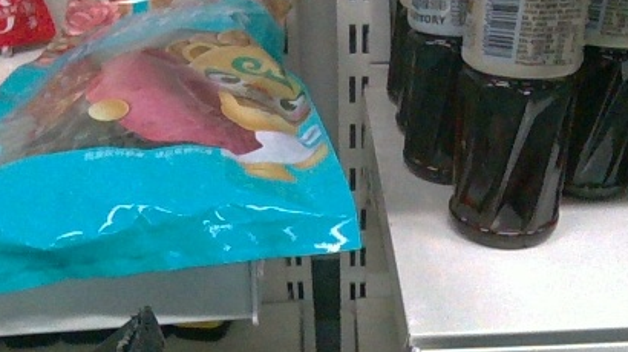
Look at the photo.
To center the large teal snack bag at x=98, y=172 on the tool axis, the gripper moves 10.9 centimeters left and 4.1 centimeters down.
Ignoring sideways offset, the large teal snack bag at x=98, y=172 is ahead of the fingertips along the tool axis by 13.8 centimeters.
